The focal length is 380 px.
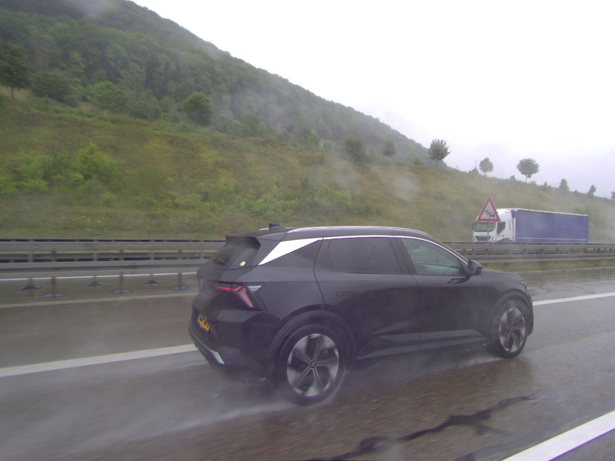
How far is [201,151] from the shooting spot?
50.6 meters

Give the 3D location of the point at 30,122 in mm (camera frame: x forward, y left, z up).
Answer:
(44560, 30910, 11603)

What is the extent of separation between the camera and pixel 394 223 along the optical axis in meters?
43.9

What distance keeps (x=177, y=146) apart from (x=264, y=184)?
46.8ft

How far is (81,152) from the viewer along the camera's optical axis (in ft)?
117

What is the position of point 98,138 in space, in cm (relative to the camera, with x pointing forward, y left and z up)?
(4390, 2316, 989)

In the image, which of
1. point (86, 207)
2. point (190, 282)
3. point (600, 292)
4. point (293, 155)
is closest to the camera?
point (190, 282)

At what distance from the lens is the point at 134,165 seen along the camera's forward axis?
4128 cm

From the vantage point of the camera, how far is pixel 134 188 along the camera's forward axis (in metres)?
35.8

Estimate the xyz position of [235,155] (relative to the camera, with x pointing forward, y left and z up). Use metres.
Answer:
(52.09, 9.63, 9.76)

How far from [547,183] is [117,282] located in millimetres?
15737

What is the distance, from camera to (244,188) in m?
42.8

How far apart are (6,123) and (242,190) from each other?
84.5ft

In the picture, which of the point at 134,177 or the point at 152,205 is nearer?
the point at 152,205

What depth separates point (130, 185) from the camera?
3560cm

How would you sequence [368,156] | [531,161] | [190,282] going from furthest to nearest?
[368,156], [531,161], [190,282]

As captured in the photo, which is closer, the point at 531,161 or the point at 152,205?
the point at 531,161

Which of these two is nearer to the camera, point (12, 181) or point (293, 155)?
point (12, 181)

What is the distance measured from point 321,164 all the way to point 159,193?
95.3 ft

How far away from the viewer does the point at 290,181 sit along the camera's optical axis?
47.9m

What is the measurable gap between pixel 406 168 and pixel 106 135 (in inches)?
1970

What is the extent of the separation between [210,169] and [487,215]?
35854 mm

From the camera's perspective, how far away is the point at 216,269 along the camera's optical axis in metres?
3.43
